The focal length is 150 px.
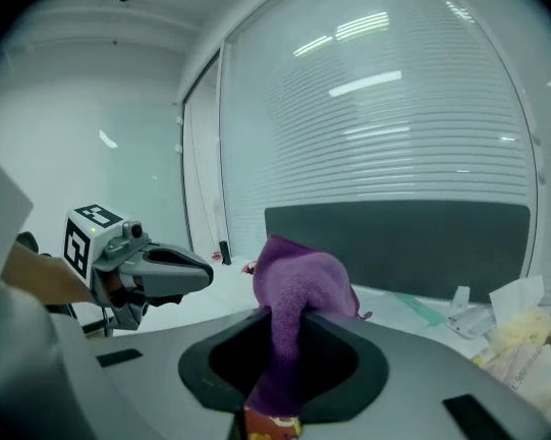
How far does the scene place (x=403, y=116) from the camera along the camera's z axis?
0.993 ft

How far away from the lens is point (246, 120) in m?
0.716

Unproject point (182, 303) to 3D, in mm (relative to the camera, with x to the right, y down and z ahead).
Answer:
(-298, 258, 411)

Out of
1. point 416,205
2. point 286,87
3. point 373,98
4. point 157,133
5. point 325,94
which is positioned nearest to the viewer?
point 416,205

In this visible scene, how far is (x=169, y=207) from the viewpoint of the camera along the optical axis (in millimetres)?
1449

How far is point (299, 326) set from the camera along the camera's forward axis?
0.274ft

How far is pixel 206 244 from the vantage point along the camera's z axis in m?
1.926

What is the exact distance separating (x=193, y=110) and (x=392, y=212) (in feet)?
7.443

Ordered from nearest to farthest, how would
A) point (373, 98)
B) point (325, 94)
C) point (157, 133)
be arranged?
point (373, 98) → point (325, 94) → point (157, 133)

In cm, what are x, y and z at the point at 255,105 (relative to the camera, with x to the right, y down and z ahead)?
(-10.5, -56.5, 66.8)

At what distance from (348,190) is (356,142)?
155mm

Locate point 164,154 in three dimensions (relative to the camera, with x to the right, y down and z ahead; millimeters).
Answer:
(-1161, -698, 1376)

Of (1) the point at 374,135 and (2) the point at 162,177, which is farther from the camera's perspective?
(2) the point at 162,177

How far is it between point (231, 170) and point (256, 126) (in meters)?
0.278

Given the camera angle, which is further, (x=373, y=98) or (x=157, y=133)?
(x=157, y=133)

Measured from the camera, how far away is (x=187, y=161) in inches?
64.88

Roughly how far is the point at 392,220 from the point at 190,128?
7.095 ft

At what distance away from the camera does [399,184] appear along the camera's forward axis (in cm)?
34.6

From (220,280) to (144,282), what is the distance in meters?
0.463

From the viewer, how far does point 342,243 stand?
1.392 ft

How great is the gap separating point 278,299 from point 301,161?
0.539 meters

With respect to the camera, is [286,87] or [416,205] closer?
[416,205]

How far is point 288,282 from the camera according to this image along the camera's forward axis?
0.335ft
